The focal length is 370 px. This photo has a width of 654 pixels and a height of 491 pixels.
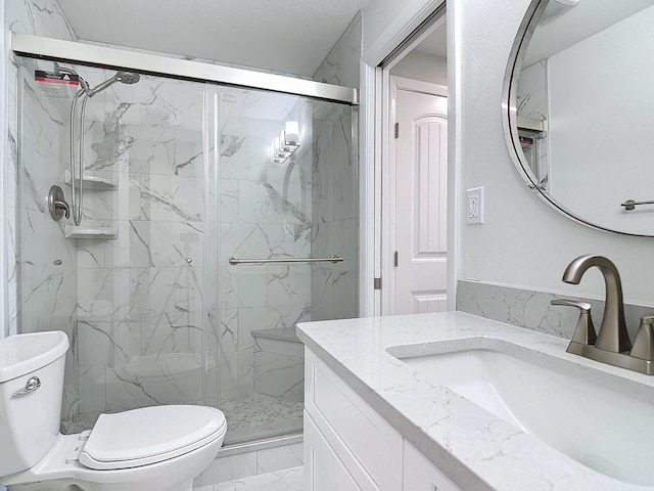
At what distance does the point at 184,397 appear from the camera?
186 centimetres

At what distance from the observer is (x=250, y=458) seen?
1811 millimetres

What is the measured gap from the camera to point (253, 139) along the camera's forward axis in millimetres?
2004

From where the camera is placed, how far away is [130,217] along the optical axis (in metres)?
1.82

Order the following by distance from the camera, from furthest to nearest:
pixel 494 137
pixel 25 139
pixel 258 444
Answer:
pixel 258 444 > pixel 25 139 > pixel 494 137

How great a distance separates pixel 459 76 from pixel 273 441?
1.83m

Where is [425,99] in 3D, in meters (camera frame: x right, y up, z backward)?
(0.59, 0.88, -2.20)

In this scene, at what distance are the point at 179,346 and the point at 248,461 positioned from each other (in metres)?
0.67

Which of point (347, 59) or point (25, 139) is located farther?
point (347, 59)

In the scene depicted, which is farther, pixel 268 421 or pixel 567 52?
pixel 268 421

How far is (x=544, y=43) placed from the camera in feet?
2.98

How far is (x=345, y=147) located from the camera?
2121 millimetres

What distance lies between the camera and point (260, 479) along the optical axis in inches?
69.1

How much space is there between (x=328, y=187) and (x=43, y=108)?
55.4 inches

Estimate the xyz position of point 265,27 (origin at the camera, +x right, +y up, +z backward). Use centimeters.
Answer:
(-36, 126, -212)

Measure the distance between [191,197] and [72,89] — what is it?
0.71 m

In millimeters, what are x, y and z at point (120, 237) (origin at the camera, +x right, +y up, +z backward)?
(-1027, 38, -1812)

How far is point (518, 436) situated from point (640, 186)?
0.59 m

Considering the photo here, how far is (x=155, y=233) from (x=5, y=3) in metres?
1.07

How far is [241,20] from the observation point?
2.06 m

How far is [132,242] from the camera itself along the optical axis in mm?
1827

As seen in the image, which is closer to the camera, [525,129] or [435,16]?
[525,129]

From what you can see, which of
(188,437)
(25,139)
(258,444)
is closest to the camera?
(188,437)
